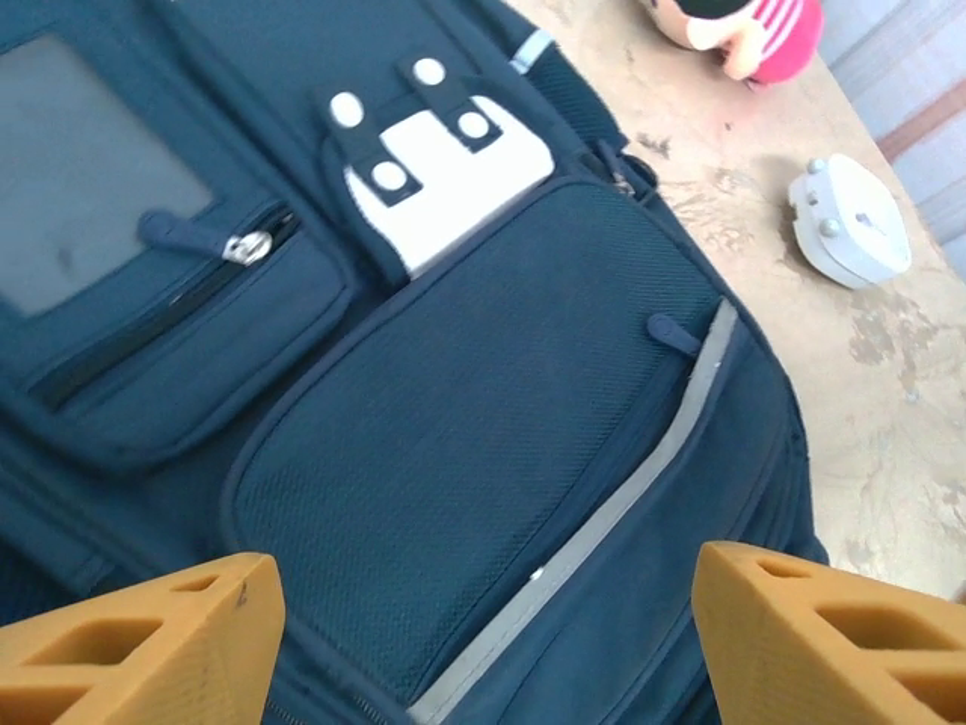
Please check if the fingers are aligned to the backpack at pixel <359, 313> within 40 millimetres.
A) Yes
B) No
B
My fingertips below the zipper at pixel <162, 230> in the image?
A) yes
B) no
A
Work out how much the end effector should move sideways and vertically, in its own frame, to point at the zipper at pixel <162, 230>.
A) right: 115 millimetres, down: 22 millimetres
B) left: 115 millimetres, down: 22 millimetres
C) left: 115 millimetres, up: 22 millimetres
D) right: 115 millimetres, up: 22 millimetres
C
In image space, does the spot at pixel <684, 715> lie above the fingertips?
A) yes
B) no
B
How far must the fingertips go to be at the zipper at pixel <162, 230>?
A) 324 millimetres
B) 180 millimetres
B
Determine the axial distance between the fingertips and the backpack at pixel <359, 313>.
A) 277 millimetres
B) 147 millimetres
B
